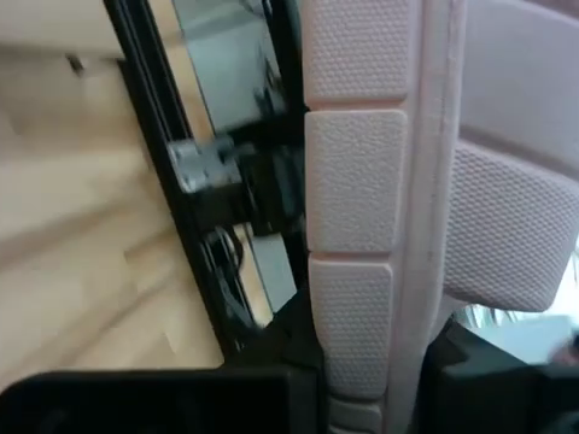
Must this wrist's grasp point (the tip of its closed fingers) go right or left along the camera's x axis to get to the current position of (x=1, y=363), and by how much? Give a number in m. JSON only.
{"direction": "left", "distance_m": 0.187}

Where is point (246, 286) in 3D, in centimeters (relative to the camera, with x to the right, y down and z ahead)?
(-6.2, 10.2, 57.8)

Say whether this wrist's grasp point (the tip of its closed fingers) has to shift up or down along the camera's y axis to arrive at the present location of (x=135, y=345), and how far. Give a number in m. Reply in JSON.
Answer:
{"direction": "down", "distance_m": 0.091}

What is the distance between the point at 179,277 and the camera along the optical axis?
432 mm

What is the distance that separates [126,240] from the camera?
1.195 feet

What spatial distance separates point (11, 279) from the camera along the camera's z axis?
0.843 ft

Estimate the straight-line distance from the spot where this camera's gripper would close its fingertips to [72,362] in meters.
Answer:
0.258

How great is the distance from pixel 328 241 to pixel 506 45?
4.4 cm

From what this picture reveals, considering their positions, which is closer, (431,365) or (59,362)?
(431,365)

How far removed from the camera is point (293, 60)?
2.336 ft

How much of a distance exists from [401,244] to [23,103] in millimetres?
324

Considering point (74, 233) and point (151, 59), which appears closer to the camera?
point (74, 233)

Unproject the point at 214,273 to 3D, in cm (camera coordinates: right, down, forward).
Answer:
(-8.7, 6.5, 46.0)

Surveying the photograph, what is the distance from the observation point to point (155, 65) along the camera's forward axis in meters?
0.444

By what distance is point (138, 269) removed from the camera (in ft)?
1.219

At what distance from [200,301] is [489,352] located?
0.427 m

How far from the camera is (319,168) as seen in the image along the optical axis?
0.064 metres

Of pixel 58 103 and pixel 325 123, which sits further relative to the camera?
pixel 58 103

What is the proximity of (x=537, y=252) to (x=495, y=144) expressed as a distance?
0.021 meters

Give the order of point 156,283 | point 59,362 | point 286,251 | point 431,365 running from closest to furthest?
point 431,365
point 59,362
point 156,283
point 286,251

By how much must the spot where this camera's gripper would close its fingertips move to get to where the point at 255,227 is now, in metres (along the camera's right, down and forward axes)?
(-0.054, -0.009, 0.318)

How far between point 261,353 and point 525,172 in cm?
5.4

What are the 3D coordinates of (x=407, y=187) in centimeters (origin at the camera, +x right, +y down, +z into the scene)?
(1.9, -0.5, 6.3)

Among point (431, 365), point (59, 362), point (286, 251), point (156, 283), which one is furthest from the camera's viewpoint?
point (286, 251)

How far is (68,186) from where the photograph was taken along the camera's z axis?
1.037ft

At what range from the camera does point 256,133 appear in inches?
30.07

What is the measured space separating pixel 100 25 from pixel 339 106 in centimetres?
33.6
